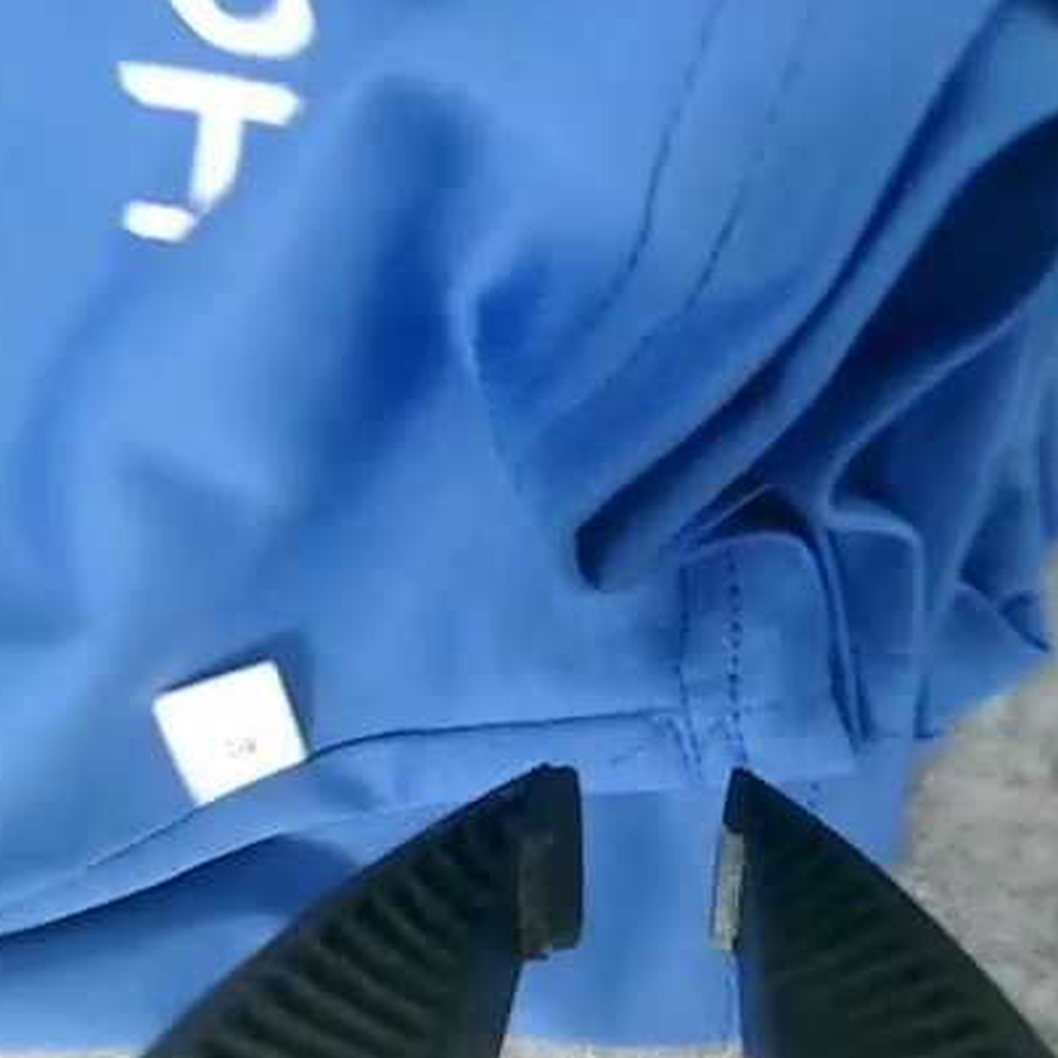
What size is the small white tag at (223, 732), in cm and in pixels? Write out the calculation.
Real span: about 1.8 cm
Edge pixels: (172, 753), (290, 706)
Span in pixels = sqrt((290 - 172)^2 + (753 - 706)^2) = 127 px
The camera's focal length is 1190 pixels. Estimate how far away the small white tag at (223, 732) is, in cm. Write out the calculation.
Distance from the camera = focal length * real span / span in pixels = 1190 * 1.8 / 127 = 16.9 cm
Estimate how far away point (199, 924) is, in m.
0.17
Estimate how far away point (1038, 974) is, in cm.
18.8
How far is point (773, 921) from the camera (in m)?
0.11
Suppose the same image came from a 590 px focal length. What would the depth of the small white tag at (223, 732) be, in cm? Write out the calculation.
Distance from the camera = focal length * real span / span in pixels = 590 * 1.8 / 127 = 8.4 cm
